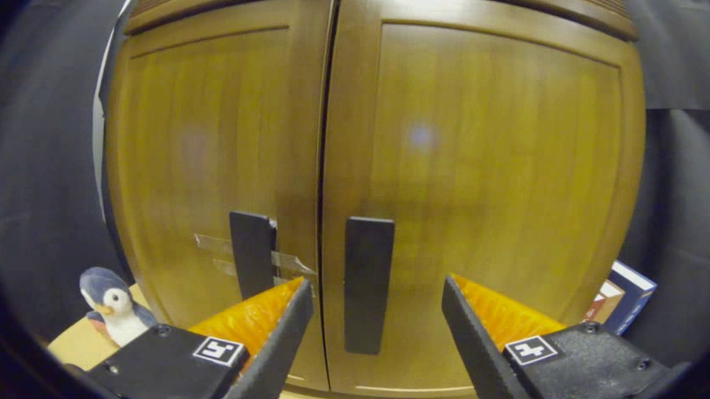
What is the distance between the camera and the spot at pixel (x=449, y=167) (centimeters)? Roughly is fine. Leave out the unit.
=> 19
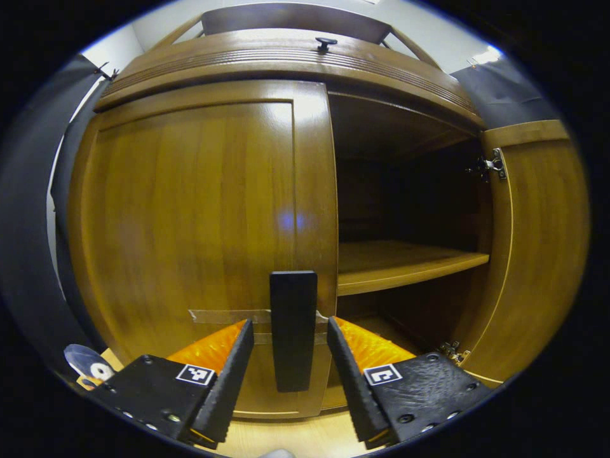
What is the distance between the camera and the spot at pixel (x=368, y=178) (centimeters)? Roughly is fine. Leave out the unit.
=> 50
